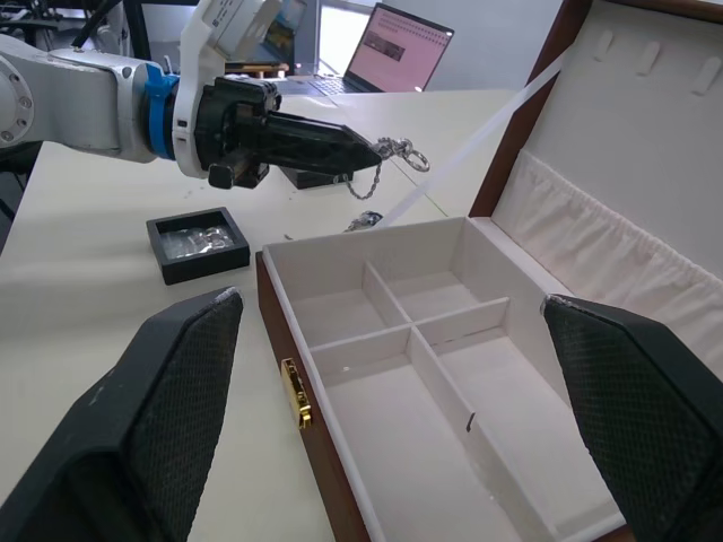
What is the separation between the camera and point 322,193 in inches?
18.78

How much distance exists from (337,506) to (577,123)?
0.908ft

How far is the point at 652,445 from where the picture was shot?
0.068m

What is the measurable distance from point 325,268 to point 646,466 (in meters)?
0.267

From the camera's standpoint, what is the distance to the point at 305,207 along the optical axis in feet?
1.478

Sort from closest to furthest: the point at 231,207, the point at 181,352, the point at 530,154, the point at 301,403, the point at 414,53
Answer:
1. the point at 181,352
2. the point at 301,403
3. the point at 530,154
4. the point at 231,207
5. the point at 414,53

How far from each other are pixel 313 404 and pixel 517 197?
0.743 ft

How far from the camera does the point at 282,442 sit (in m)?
0.248

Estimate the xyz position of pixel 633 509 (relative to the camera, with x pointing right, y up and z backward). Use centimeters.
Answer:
(4.5, -4.0, -7.2)

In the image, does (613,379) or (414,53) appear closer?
(613,379)

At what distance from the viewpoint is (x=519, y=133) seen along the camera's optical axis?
0.329m

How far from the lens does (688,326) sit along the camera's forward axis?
23.4 centimetres

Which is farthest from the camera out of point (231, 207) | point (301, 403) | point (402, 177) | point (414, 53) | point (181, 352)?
point (414, 53)

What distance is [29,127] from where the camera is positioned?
262 mm

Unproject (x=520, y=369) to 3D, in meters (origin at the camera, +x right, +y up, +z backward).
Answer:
(0.108, -0.067, -0.298)

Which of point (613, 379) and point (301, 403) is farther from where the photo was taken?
point (301, 403)

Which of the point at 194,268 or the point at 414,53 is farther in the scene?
the point at 414,53

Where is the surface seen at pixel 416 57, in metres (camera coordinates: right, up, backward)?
(0.142, 0.536, -1.103)

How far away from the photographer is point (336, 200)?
1.538 ft

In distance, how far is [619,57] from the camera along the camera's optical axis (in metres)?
0.267

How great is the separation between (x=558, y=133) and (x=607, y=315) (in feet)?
0.873

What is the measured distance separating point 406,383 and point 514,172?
0.184 m

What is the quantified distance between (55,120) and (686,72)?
363 mm
